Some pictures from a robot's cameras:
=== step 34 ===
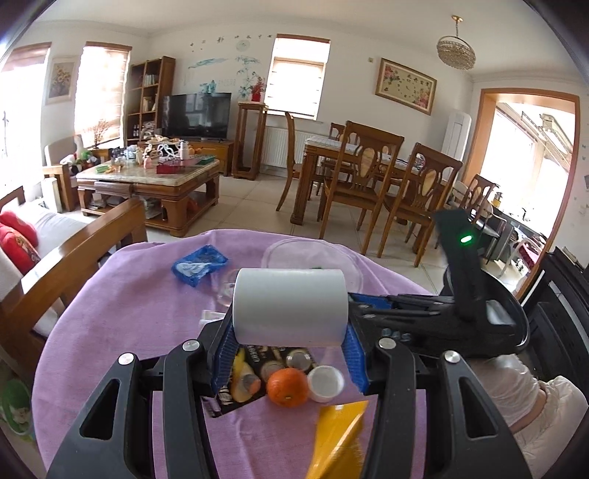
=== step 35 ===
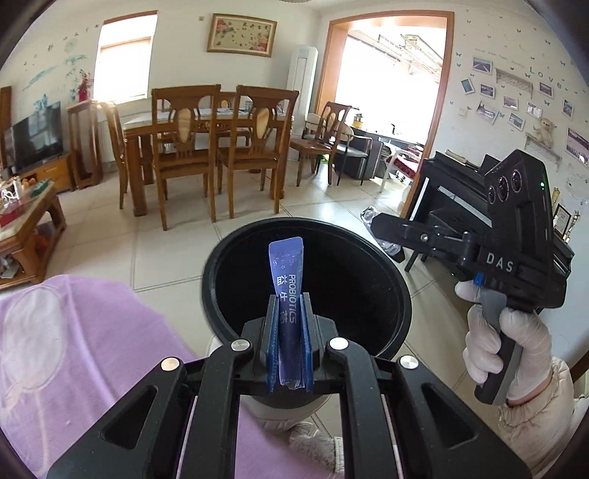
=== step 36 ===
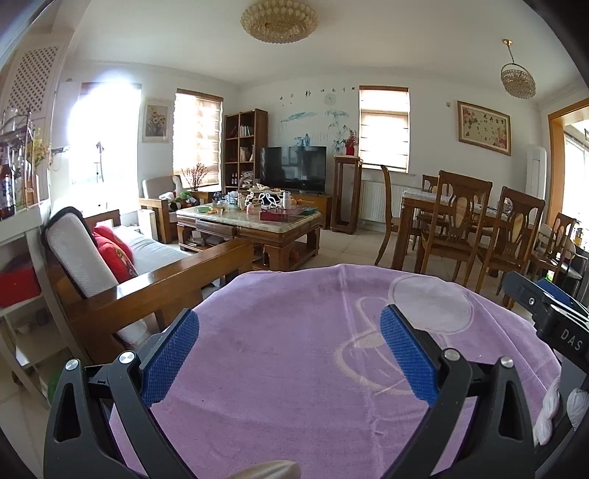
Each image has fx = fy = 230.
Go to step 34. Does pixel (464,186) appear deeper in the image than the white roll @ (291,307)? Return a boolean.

true

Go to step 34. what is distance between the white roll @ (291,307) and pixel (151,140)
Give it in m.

about 2.43 meters

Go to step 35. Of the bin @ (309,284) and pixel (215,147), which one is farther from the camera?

pixel (215,147)

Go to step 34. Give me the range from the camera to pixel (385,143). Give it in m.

about 1.33 meters

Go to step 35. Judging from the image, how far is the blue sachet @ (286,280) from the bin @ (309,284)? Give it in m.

about 0.32 meters

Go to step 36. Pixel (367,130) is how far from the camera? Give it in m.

about 3.09 meters

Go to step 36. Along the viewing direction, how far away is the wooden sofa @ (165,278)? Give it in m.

about 0.72 meters

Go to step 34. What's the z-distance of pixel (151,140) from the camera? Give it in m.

about 1.78 meters

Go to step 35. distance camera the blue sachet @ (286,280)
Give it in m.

about 0.13 meters

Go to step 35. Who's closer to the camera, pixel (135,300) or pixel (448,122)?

pixel (135,300)

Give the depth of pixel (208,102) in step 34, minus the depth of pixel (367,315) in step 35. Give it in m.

2.34 meters

